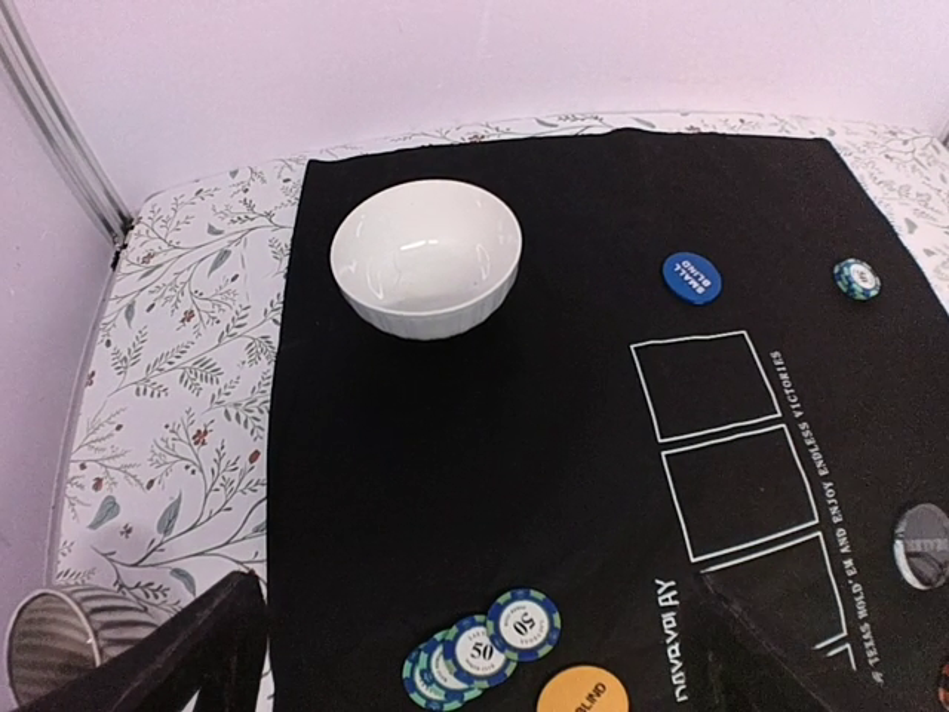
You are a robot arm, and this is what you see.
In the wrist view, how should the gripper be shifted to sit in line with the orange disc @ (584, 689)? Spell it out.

Right six centimetres / down seventeen centimetres

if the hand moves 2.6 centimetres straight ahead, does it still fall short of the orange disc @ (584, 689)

Yep

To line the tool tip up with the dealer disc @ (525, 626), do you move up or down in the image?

Down

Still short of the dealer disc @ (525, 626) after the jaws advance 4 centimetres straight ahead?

Yep

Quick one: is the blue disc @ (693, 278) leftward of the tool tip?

Nope

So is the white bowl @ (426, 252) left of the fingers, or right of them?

Left

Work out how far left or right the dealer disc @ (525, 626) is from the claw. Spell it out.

Right three centimetres

